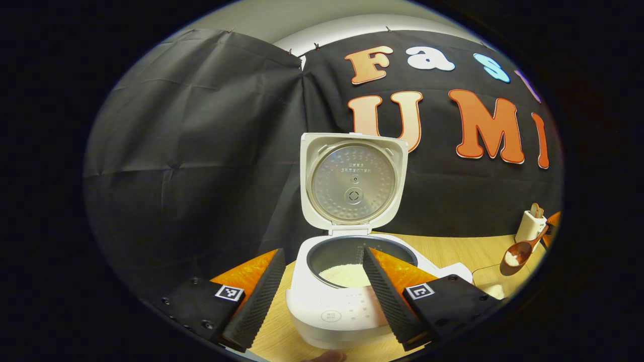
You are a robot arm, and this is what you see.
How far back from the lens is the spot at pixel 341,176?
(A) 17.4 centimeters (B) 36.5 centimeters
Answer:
(B) 36.5 centimeters
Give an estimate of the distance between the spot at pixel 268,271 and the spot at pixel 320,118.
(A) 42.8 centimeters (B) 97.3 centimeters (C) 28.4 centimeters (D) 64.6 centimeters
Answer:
(B) 97.3 centimeters
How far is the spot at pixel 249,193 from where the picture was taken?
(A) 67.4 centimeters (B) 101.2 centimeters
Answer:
(A) 67.4 centimeters
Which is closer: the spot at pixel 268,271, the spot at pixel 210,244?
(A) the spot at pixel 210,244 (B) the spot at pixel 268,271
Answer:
(B) the spot at pixel 268,271
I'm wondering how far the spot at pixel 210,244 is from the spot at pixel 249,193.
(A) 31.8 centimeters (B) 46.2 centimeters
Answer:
(A) 31.8 centimeters
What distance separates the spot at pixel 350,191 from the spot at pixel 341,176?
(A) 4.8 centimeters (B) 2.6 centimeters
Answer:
(A) 4.8 centimeters
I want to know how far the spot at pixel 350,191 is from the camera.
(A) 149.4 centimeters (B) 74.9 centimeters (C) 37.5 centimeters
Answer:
(C) 37.5 centimeters
